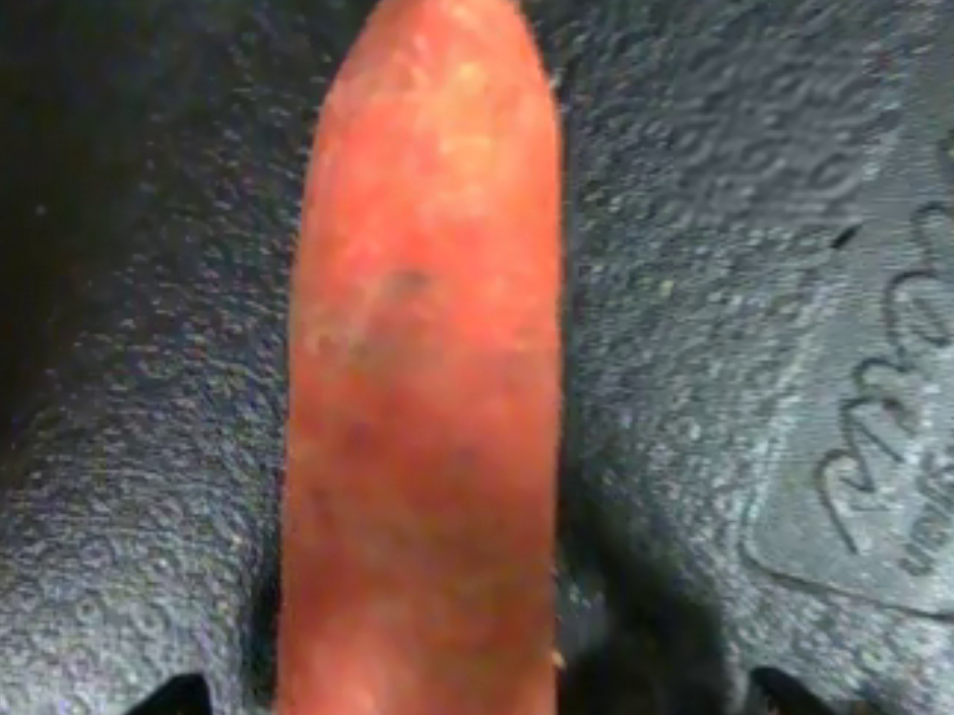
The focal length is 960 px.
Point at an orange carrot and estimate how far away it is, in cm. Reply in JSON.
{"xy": [414, 701], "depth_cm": 7.8}
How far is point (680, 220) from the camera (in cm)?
9.0
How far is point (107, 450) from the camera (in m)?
0.10
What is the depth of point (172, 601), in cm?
10.2
